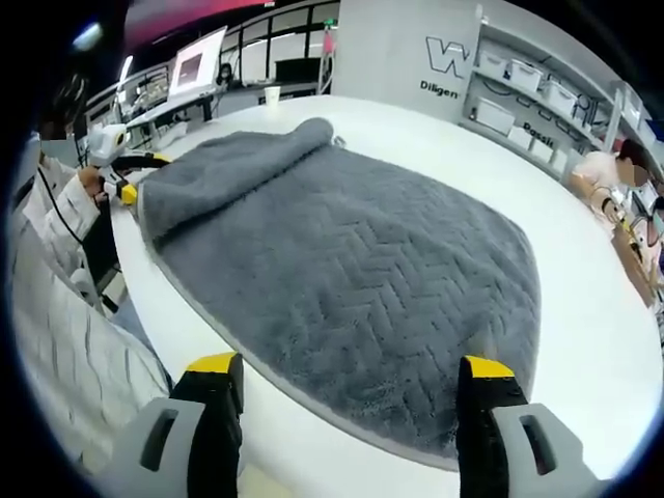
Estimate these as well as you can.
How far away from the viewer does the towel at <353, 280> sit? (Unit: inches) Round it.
7 inches

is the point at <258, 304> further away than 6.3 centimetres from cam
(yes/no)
yes

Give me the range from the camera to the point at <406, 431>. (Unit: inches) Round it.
4 inches

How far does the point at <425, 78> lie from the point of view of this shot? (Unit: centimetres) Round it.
180 centimetres

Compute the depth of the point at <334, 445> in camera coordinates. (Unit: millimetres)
94 millimetres

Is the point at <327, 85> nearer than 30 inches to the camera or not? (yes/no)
no

